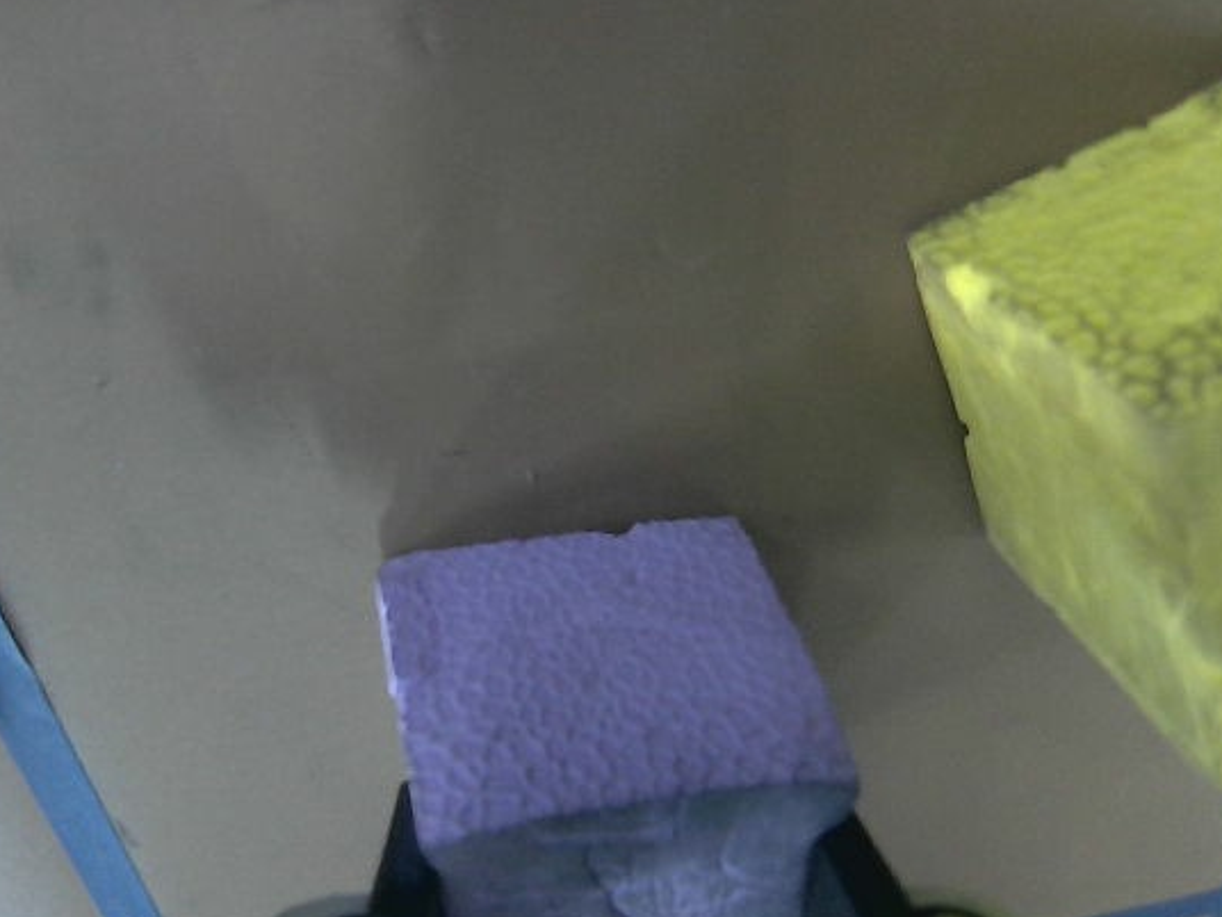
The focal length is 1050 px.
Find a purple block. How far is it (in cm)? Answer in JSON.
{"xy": [589, 671], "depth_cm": 14.4}
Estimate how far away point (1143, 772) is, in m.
0.22
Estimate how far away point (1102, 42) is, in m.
0.14
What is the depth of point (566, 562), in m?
0.16
